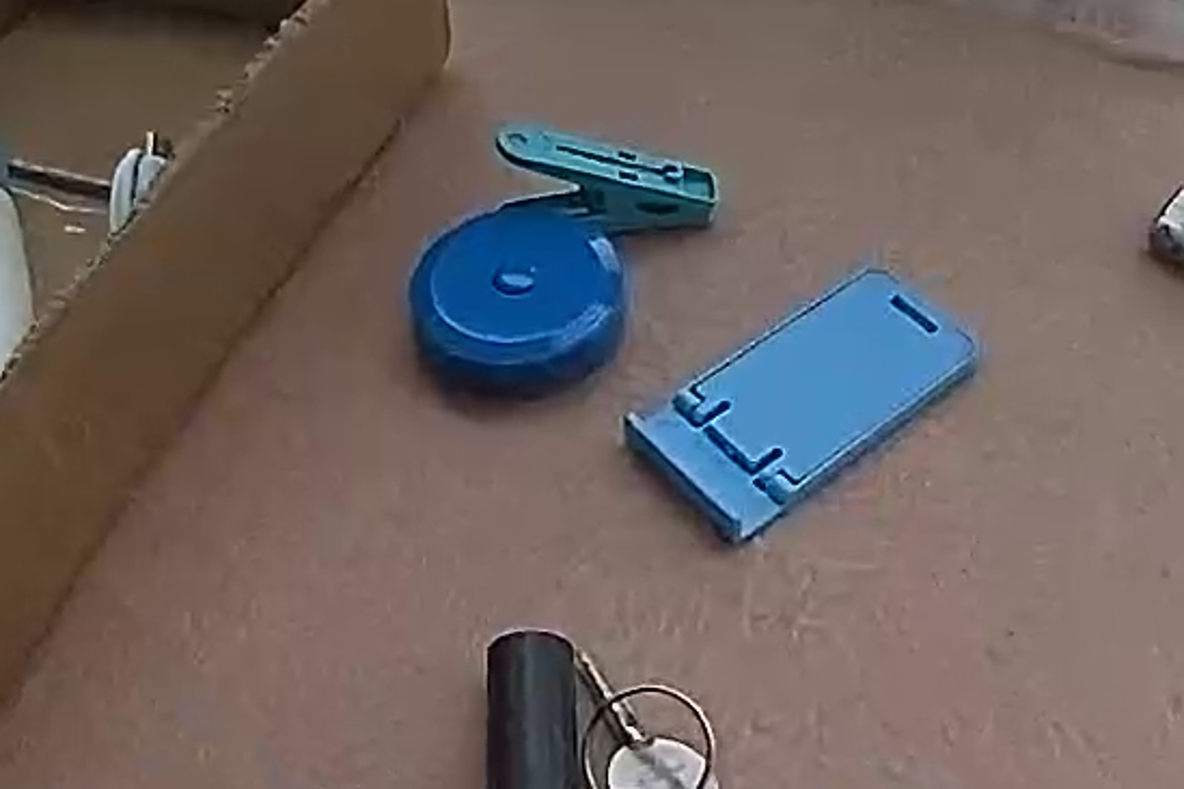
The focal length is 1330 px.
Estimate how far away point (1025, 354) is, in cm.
29.9
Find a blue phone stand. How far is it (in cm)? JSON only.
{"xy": [811, 399], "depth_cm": 28.8}
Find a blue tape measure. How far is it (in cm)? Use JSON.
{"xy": [520, 307], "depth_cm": 29.6}
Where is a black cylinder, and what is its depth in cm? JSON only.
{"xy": [535, 777], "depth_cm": 23.1}
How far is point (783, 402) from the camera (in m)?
0.289
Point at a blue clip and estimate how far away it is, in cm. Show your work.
Location: (617, 177)
Endpoints: (505, 163), (714, 215)
Span in pixels = √((714 − 505)² + (215 − 163)²) = 215 px
Actual span ≈ 5.3 cm
Depth = focal length × actual span ÷ span in pixels = 1330 × 5.3 ÷ 215 = 32.8 cm
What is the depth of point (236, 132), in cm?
26.7
